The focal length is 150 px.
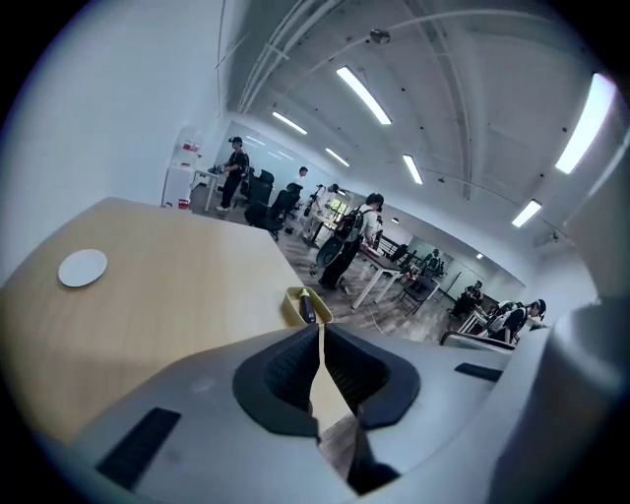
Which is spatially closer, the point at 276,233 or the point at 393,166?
the point at 276,233

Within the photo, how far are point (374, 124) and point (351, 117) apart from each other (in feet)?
2.214

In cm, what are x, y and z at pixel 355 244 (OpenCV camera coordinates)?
(49.2, -8.9, 182.8)

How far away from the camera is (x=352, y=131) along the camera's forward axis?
12.546 feet

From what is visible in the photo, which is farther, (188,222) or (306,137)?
(306,137)

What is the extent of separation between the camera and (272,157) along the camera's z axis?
4.127 m

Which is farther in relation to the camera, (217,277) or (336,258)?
(336,258)

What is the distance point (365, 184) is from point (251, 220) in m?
4.668

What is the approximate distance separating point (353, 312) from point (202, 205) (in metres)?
3.511

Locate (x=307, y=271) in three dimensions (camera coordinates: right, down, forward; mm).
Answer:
(-143, 315, 2375)

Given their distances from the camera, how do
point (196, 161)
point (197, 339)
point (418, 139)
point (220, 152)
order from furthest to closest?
point (220, 152)
point (418, 139)
point (196, 161)
point (197, 339)

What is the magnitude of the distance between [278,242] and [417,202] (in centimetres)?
437.4

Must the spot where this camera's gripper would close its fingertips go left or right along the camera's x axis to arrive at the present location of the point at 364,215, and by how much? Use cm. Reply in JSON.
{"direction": "right", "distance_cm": 57.3}

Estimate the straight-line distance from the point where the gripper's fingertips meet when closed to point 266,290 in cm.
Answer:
41.7

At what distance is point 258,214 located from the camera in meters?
2.060

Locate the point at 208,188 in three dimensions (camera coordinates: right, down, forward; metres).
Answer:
(-3.367, -1.969, 3.834)

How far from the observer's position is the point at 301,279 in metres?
2.099

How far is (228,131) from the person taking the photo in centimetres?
321.9

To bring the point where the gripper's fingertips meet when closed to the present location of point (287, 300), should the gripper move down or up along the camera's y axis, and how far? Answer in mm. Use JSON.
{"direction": "down", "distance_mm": 94}

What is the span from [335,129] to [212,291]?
569.5 cm

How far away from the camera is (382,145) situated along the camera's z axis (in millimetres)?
3706

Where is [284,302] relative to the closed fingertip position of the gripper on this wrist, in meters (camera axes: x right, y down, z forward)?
(-0.106, 0.106, 0.335)

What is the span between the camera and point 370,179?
5005mm

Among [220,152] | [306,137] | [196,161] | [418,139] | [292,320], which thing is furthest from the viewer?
[306,137]

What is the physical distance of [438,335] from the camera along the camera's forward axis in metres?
2.277

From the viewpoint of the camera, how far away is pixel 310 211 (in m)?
3.646

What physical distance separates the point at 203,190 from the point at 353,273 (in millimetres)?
4646
